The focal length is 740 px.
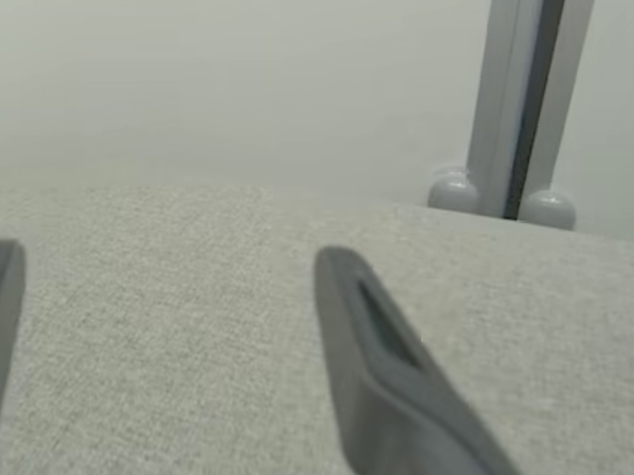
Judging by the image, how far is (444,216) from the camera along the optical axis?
0.36m

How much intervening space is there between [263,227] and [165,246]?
4.7 centimetres

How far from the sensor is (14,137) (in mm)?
763

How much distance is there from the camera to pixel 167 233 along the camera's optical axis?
0.31 metres

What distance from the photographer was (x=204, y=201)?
1.143 feet

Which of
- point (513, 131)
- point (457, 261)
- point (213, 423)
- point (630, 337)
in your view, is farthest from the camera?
point (513, 131)

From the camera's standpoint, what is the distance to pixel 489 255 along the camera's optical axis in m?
0.32

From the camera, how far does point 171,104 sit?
685 mm

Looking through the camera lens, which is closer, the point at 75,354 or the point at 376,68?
the point at 75,354

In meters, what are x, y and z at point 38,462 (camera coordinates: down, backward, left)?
(0.061, -0.188, 0.074)

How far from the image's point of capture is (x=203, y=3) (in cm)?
62.8

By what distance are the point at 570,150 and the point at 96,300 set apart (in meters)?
0.45

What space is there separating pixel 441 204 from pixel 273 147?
0.16 metres

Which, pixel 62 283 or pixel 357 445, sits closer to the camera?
pixel 357 445

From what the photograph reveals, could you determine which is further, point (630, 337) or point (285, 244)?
point (285, 244)

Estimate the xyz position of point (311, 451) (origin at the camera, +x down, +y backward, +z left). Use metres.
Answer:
(0.058, -0.202, 0.002)

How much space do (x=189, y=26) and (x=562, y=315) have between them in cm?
46.9

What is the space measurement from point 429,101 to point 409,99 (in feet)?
0.05

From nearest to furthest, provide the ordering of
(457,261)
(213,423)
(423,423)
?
(423,423) → (213,423) → (457,261)

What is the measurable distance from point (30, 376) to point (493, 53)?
0.47m

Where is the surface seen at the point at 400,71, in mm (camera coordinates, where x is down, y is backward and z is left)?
(-136, -612, -66)

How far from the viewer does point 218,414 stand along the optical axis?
21.1 cm

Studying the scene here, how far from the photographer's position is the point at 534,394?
0.758ft
